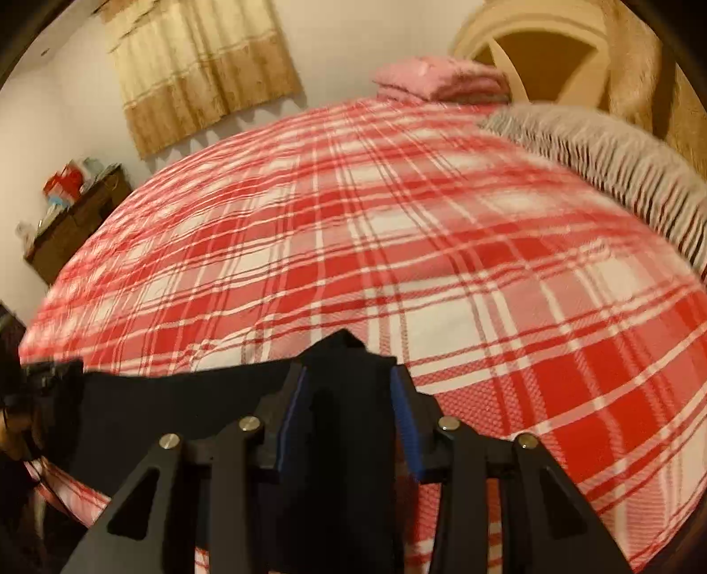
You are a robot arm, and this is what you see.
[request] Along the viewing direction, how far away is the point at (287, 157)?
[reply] 573 millimeters
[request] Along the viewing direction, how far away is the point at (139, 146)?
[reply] 1613 millimeters
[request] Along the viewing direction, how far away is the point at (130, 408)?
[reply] 167 millimeters
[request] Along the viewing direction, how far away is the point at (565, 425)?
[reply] 90 millimeters
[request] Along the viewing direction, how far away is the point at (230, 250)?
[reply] 337 millimeters
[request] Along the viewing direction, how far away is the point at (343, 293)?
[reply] 204 millimeters
